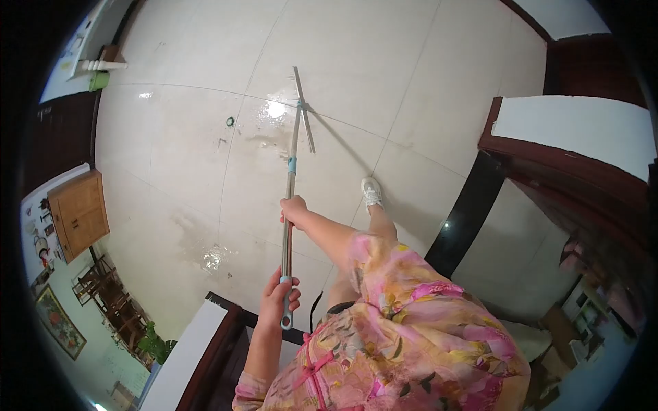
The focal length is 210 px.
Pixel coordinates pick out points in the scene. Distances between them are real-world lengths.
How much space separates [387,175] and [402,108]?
355mm

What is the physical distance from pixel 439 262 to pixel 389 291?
1172 millimetres

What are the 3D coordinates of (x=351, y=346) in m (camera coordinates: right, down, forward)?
(0.010, 0.141, 0.186)

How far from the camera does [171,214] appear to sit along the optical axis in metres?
1.207

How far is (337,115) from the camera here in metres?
0.962

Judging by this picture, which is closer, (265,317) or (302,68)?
(265,317)

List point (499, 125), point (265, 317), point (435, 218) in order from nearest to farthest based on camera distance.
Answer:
1. point (265, 317)
2. point (499, 125)
3. point (435, 218)

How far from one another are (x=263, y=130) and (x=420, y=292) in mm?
1089

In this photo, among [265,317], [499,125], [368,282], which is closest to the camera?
[368,282]

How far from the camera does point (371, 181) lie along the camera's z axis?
103.6cm

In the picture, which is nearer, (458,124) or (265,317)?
(265,317)

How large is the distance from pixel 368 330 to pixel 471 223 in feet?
3.890

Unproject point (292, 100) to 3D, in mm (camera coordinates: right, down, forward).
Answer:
(-252, -562, 931)

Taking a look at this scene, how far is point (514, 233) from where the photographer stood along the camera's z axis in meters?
1.123

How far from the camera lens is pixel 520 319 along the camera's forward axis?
1193mm

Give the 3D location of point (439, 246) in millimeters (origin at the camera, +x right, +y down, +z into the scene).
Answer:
(598, 212, 1179)

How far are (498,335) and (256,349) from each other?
1.231ft

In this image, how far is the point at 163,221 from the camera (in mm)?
1266

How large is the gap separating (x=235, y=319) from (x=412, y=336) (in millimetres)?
1676

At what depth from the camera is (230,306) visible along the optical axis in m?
1.463

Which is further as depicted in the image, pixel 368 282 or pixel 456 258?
pixel 456 258

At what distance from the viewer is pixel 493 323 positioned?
0.123 m

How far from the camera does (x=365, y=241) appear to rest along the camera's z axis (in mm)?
315
